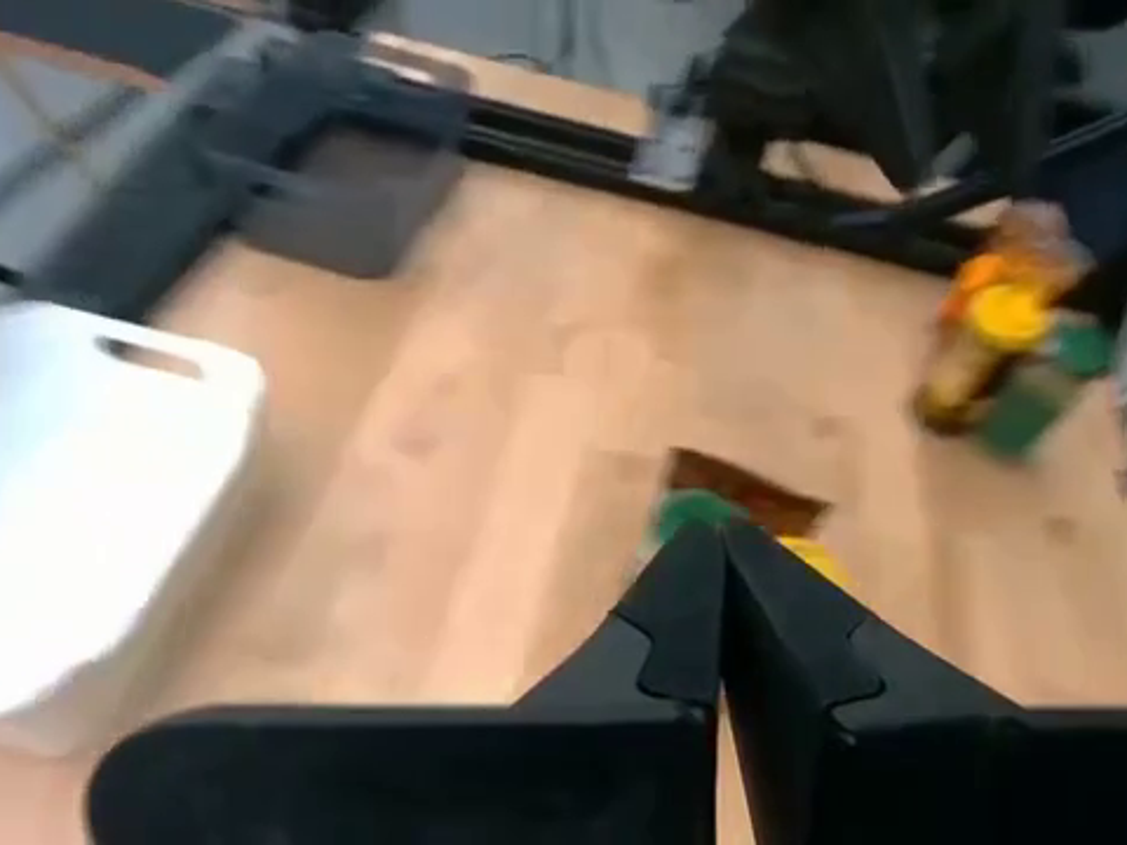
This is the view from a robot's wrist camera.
<question>Distance between the green-lidded jar seen at (1041, 390) and the white tray seen at (69, 447) please</question>
<answer>Around 60.0cm.</answer>
<question>Hey, how wide's the green-lidded jar seen at (1041, 390)?</question>
<answer>The green-lidded jar seen at (1041, 390): about 4.2cm.</answer>
<question>How far is the white tray seen at (69, 447) from me, looking through this camera?</question>
<answer>Around 42.7cm.</answer>
<question>Roughly how long would you say the green-lidded jar seen at (1041, 390) is?</question>
<answer>It's 10.8cm long.</answer>
